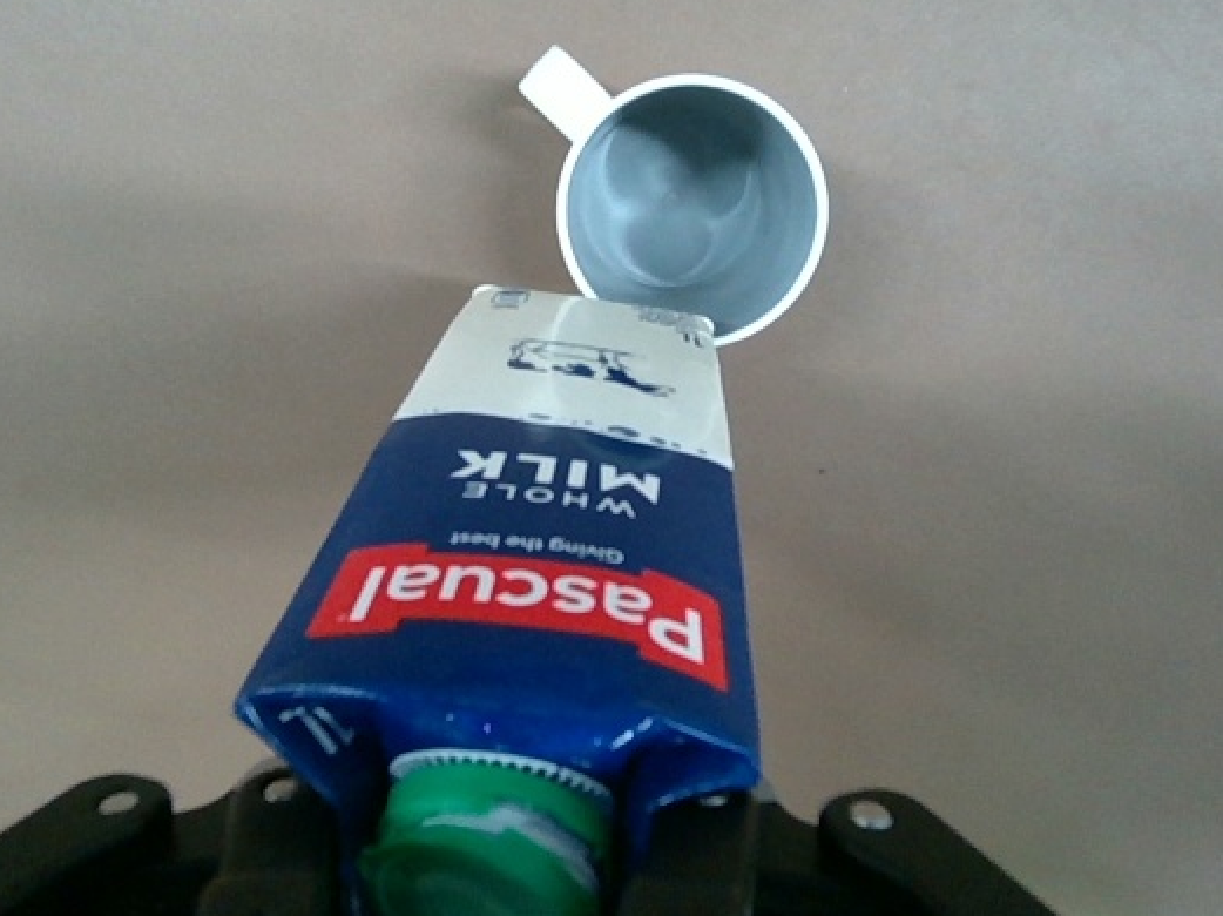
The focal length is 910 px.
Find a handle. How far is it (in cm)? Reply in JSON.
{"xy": [557, 85], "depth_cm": 34.2}
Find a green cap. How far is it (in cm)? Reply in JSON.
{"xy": [484, 860], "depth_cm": 10.1}
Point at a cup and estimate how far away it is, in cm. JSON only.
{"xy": [693, 207], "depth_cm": 36.0}
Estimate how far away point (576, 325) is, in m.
0.198
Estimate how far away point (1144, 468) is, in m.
0.394
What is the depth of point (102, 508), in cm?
41.5
